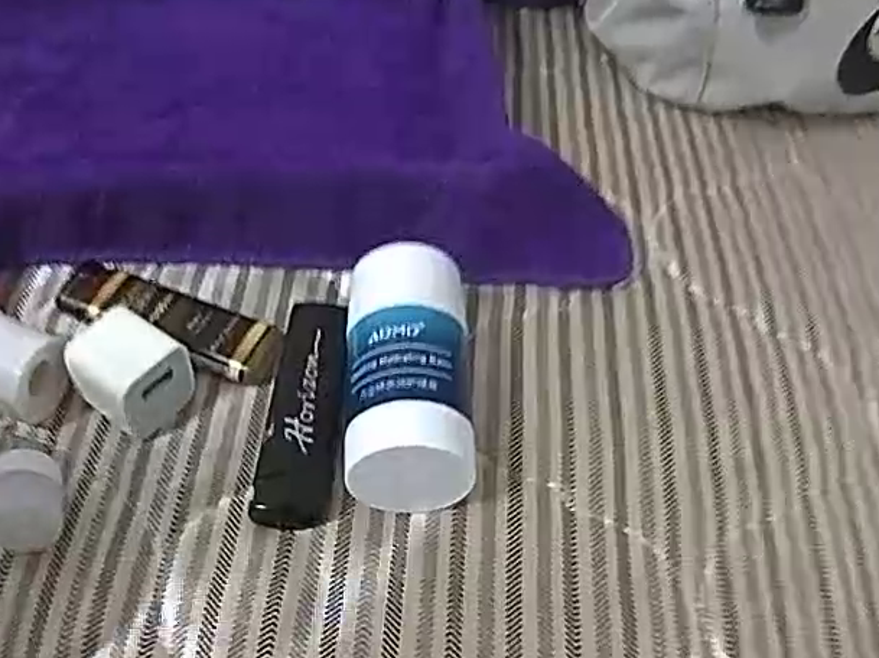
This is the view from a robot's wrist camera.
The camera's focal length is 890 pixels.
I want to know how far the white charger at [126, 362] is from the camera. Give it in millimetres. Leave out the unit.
255
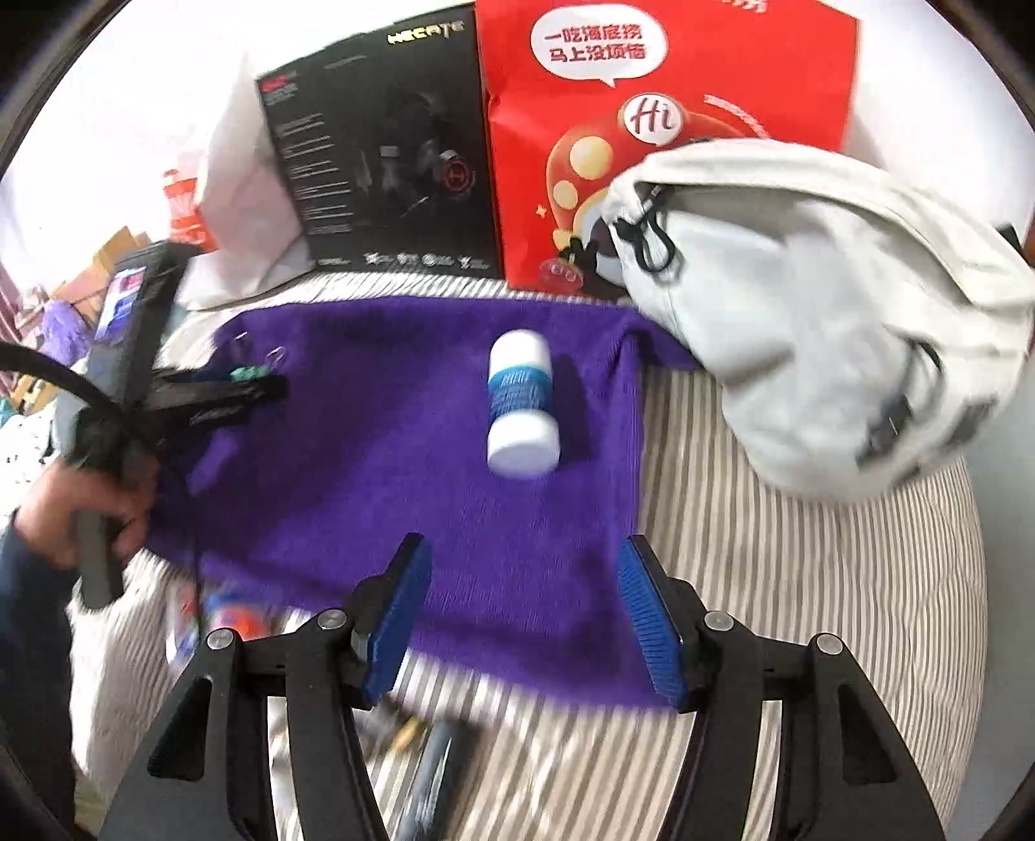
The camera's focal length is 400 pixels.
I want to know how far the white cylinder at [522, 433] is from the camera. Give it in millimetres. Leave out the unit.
189
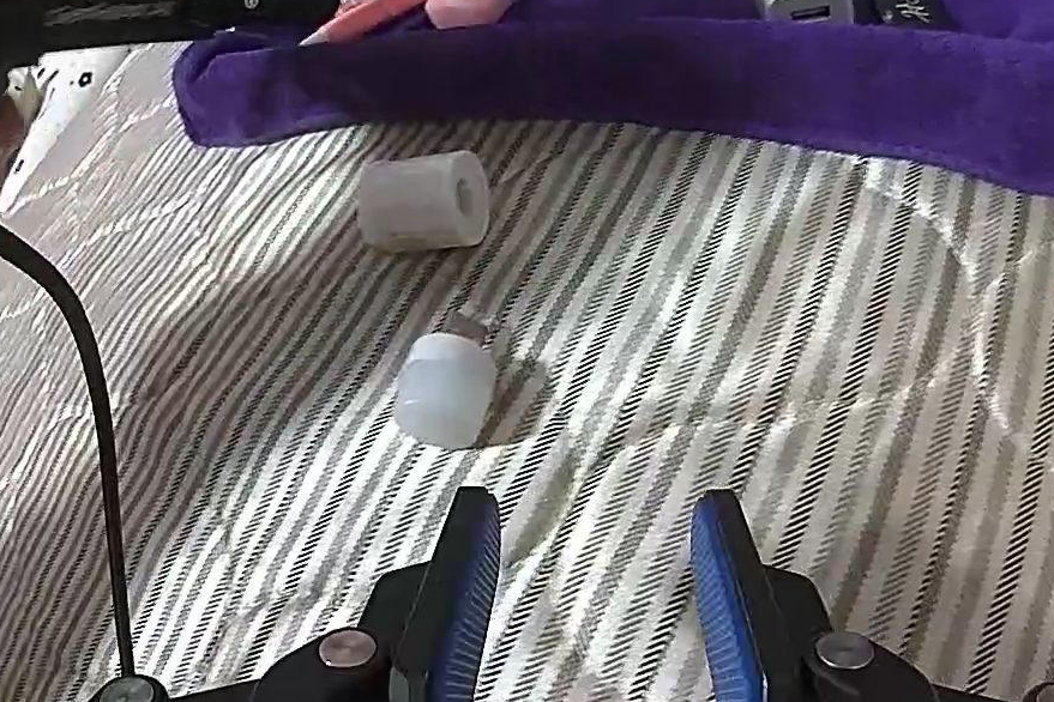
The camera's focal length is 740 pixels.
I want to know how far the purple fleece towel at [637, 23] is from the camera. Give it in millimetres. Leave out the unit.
200
